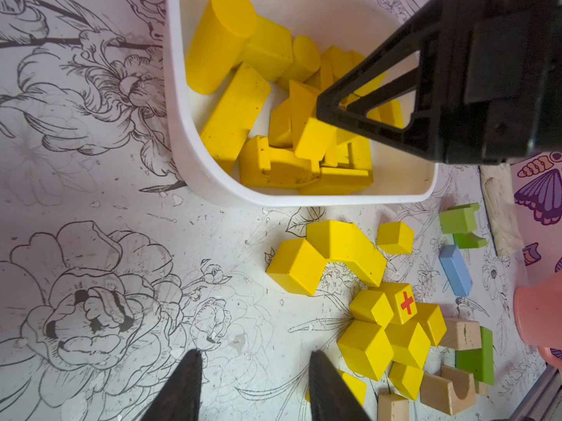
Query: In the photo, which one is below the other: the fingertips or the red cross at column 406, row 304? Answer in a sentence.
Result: In the photo, the fingertips are below the red cross at column 406, row 304.
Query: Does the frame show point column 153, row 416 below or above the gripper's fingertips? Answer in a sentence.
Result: Point column 153, row 416 appears below the gripper's fingertips in the frame.
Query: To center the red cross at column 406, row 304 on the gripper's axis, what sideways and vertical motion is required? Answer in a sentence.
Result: You'd move 5.6 inches to the right and 3.6 inches down.
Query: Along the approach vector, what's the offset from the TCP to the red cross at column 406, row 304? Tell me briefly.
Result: About 4.9 inches.
